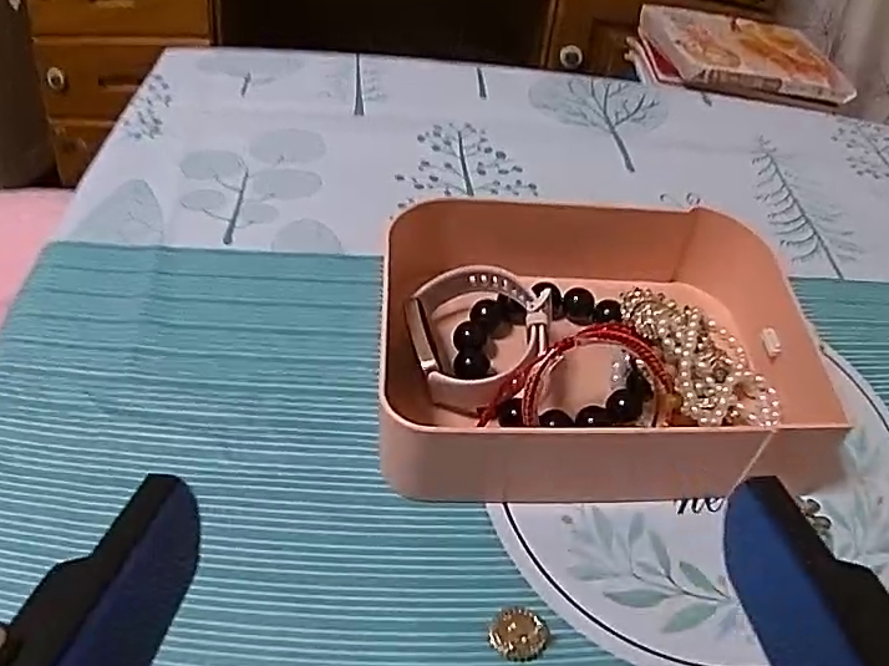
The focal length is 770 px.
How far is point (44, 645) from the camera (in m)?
0.07
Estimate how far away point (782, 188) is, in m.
0.46
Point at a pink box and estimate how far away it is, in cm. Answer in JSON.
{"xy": [702, 257], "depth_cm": 36.5}
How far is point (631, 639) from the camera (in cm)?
24.2
